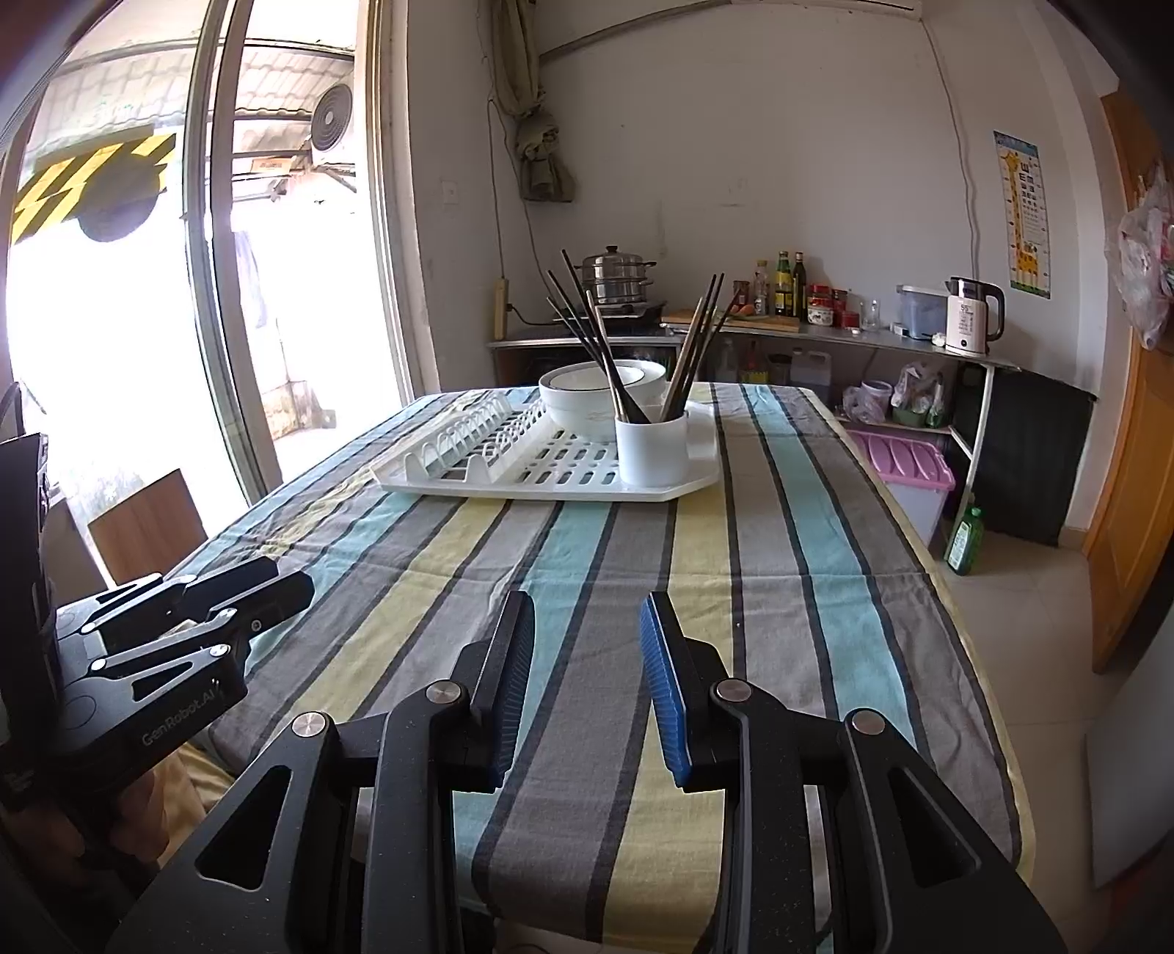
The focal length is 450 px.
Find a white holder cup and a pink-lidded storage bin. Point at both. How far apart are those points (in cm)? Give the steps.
White holder cup: at (654, 452), depth ≈ 39.3 cm
Pink-lidded storage bin: at (915, 472), depth ≈ 116.0 cm
Gap across the image ≈ 99.8 cm
Depth gap = 116.0 − 39.3 = 76.7 cm
Distance = √(gap across the image² + depth gap²) = √(99.8² + 76.7²) = 125.9 cm
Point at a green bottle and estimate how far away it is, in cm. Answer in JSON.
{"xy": [963, 548], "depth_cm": 109.5}
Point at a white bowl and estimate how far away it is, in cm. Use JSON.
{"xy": [577, 395], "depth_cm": 47.9}
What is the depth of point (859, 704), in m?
0.190
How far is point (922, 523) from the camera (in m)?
1.161
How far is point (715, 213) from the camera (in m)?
1.458
